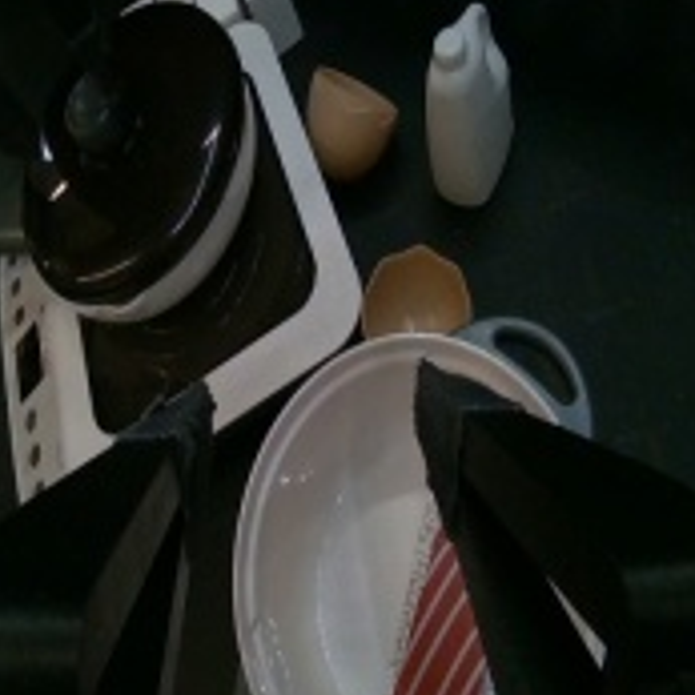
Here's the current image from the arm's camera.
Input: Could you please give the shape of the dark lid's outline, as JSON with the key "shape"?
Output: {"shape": "round"}
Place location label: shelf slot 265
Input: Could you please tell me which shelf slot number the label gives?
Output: Slot 265
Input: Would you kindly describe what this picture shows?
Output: Seen from above between two dark gripper fingers, a white pan with a red striped item in it sits on a dark surface beside a white cooktop holding a dark-lidded pot, with eggshell-like pieces and a white bottle nearby.
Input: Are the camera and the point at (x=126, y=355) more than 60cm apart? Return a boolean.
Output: False
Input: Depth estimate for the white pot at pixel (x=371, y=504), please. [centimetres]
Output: Approx. 25.8cm.
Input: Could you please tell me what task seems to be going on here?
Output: Handling cookware near a hot plate
